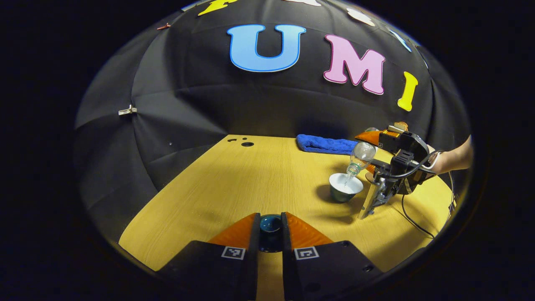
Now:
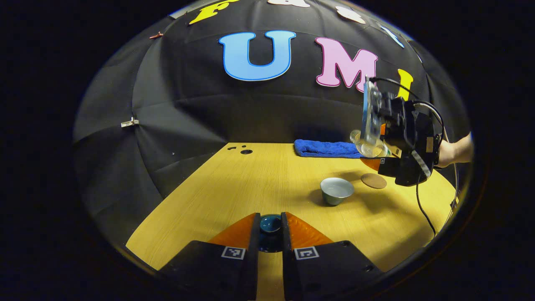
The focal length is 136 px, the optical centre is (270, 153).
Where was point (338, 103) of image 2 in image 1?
[344, 99]
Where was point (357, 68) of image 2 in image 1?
[364, 67]
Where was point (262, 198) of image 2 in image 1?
[265, 193]
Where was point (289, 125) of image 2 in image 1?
[292, 119]
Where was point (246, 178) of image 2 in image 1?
[248, 171]
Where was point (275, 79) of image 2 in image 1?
[282, 71]
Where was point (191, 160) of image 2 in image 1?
[189, 151]
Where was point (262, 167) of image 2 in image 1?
[264, 160]
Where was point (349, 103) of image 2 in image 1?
[355, 101]
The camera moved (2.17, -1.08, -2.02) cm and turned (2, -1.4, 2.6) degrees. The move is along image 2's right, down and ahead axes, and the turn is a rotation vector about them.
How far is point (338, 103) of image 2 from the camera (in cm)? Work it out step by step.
Same point in image 1: (344, 99)
Lens distortion: too large to triangulate
Estimated depth ≈ 54.2 cm
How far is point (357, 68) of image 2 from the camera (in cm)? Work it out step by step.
Same point in image 1: (364, 67)
Lens distortion: too large to triangulate
Estimated depth ≈ 40.3 cm
